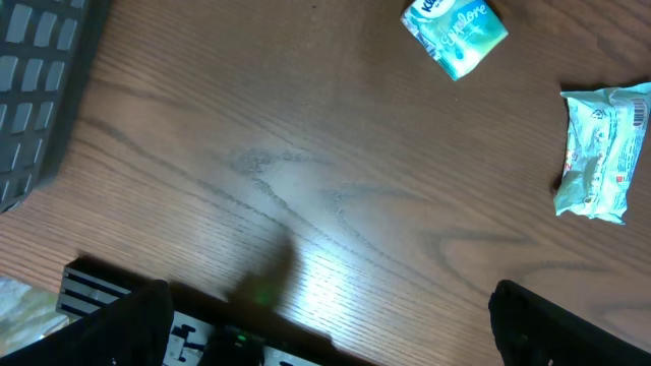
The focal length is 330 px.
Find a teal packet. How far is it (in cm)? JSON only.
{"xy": [608, 111], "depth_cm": 29.9}
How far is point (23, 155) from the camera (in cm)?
28.2
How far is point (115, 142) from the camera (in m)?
0.331
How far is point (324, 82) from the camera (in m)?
0.313
